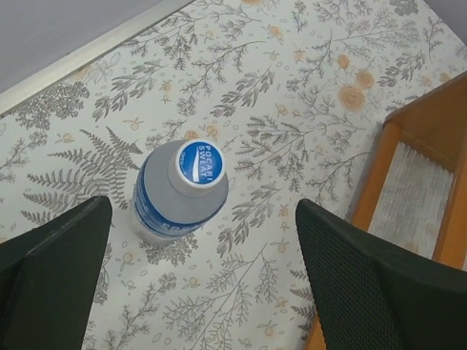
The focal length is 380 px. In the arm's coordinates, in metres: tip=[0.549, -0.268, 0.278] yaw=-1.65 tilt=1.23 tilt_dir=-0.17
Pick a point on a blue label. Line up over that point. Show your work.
Blue label: at (199, 161)
Spot straight below the gripper: (142, 257)
Error right in the picture ≈ 0.011 m
Error up in the picture ≈ 0.036 m
Picture right, in the arm's axes = (cos(yaw), sin(yaw)) = (cos(-1.65), sin(-1.65)) = (-0.079, -0.997)
Picture up, in the arm's axes = (-sin(yaw), cos(yaw)) = (0.997, -0.079)
Move = error right × picture right + error up × picture up = 0.011 × (-0.079, -0.997) + 0.036 × (0.997, -0.079) = (0.035, -0.014) m
Goal = tip + move = (0.549, -0.268) + (0.035, -0.014) = (0.584, -0.282) m
Length of the move = √(0.035² + (-0.014)²) = 0.038 m
Lined up before the move (within 0.02 m)? 0.038 ≥ 0.02, so no
